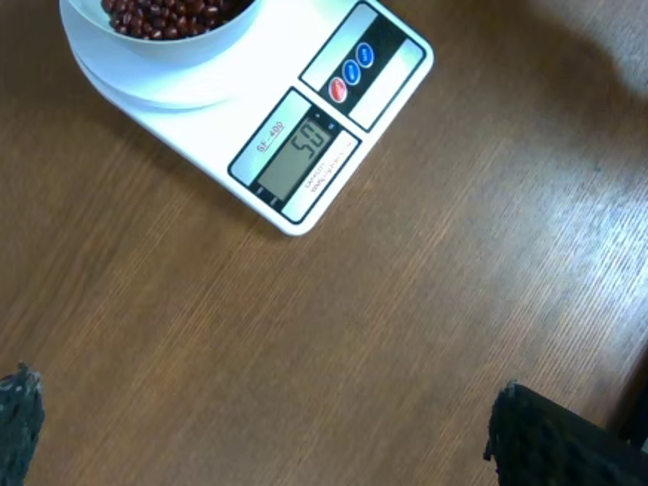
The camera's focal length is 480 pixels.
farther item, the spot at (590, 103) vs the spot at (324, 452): The spot at (590, 103)
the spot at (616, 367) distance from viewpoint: 31.9 cm
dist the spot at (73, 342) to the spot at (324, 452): 16.8 cm
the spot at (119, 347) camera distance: 28.8 cm
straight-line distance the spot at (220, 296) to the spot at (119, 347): 7.0 cm
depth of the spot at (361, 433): 29.7 cm
